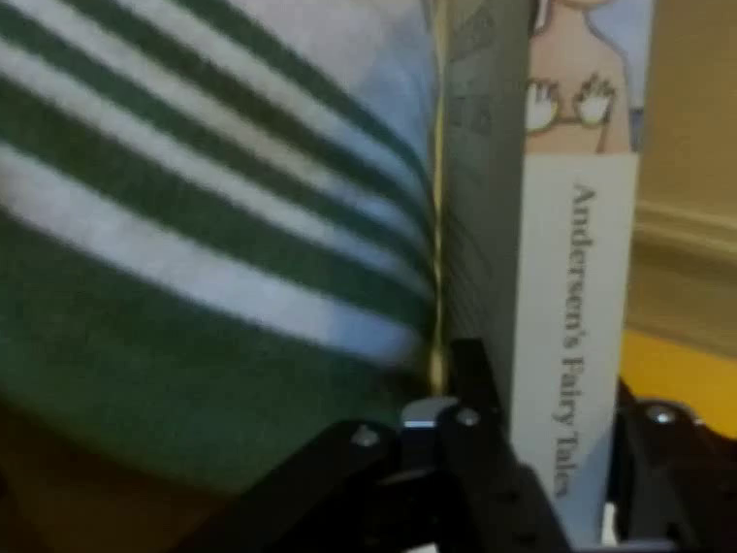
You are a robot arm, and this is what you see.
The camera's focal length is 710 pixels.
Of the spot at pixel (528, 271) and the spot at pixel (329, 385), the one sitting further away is the spot at pixel (329, 385).
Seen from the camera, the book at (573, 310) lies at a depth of 11 cm.
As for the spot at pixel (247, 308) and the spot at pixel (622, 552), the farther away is the spot at pixel (247, 308).
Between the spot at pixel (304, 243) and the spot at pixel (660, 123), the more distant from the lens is the spot at pixel (660, 123).
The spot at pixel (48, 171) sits 15 cm from the camera.
